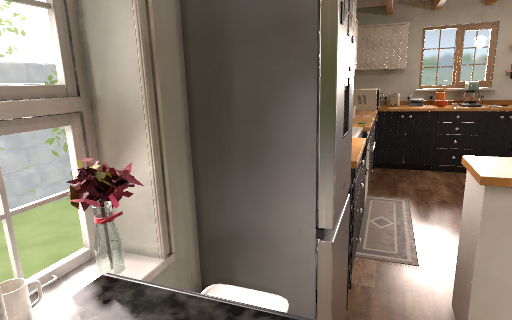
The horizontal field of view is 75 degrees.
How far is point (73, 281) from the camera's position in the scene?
112.3cm

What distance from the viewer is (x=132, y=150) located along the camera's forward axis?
118.6 cm

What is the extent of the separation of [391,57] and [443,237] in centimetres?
310.6

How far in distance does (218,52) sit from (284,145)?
431mm

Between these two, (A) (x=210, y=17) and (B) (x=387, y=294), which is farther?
(B) (x=387, y=294)

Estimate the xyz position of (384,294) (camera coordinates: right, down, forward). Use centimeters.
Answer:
(83.2, 87.1, 217.6)

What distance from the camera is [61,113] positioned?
1137 mm

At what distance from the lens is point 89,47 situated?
1.154m

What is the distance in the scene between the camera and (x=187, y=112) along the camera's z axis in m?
1.379

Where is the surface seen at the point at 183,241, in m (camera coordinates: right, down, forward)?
(-0.302, 0.340, 1.402)

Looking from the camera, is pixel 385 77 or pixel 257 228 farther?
pixel 385 77

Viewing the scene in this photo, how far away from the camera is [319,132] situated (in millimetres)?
1200

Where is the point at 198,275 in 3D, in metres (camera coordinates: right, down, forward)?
(-0.262, 0.527, 1.534)

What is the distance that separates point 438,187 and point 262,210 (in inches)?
144.77

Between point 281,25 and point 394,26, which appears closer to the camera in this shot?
point 281,25

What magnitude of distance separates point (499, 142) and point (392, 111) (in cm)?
142.8

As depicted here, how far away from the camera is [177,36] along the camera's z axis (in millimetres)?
1287

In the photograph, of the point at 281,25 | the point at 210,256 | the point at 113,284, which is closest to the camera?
the point at 113,284

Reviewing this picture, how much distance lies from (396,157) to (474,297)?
144.10 inches

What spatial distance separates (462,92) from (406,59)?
37.88 inches

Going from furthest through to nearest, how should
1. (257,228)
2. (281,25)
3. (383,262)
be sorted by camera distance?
(383,262), (257,228), (281,25)

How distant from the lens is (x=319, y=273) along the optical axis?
1322 mm

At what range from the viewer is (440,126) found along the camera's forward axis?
4.759 metres
